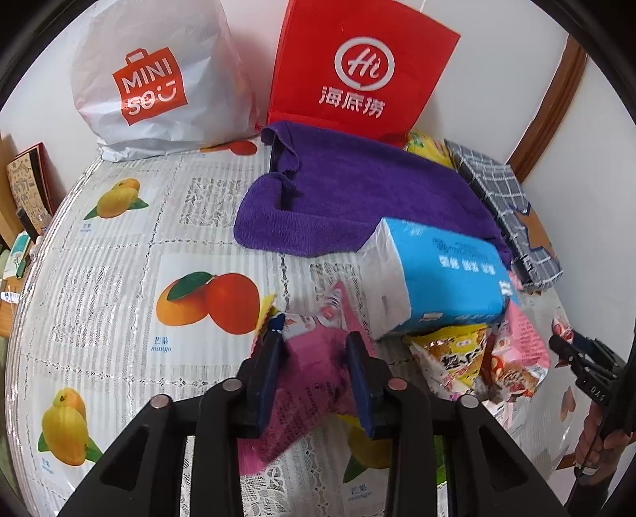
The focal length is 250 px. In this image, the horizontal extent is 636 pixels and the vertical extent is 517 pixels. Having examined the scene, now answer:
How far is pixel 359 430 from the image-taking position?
0.478 feet

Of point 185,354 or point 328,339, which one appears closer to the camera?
point 328,339

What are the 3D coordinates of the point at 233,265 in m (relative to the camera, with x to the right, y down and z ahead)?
(-0.067, -0.009, 0.196)

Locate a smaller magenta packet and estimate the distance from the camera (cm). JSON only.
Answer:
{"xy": [310, 381], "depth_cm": 9.8}

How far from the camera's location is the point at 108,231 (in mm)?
179

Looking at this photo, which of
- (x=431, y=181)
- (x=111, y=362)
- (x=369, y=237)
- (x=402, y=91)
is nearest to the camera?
(x=111, y=362)

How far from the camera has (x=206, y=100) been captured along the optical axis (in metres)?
0.216

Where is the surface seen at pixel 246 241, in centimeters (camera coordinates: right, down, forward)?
(-5.8, -3.0, 20.5)

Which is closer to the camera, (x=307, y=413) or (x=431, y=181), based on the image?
(x=307, y=413)

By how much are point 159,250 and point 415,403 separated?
21.6 cm

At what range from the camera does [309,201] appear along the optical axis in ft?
0.851

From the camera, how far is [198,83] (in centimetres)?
19.0

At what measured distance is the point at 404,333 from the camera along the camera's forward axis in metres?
0.179

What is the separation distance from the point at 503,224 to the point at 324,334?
38.0 cm

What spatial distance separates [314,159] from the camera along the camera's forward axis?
1.031 ft

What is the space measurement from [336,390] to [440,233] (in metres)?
0.161

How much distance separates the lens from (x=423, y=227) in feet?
0.624

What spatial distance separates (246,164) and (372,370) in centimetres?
28.3

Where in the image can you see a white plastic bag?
[154, 80]
